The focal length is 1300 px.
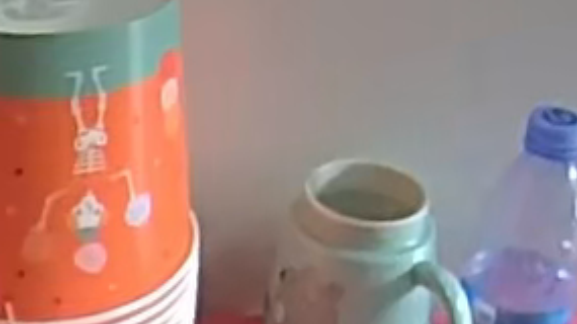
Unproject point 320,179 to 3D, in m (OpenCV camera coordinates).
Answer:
(0.018, 0.009, 0.715)

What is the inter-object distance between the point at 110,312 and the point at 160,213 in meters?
0.052

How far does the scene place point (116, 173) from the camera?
1.851 ft

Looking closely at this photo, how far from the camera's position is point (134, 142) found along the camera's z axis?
58.4 cm

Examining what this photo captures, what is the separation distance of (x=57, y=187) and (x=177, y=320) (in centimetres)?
12.3

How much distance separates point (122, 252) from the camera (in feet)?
1.915

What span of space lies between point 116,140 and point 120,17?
0.179 ft

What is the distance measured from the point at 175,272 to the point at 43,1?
0.467ft

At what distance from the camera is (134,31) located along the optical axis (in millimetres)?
568

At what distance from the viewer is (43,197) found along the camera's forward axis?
54.9 cm

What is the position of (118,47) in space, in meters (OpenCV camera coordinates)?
(-0.074, -0.050, 0.564)

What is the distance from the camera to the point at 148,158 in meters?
0.588

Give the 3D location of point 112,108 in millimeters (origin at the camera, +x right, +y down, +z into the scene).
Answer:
(-78, -24, 573)

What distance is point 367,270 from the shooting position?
0.691 meters

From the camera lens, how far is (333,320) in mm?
695

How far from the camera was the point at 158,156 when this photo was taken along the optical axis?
589 millimetres

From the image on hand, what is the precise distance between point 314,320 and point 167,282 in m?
0.114

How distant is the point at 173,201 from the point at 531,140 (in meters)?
0.209
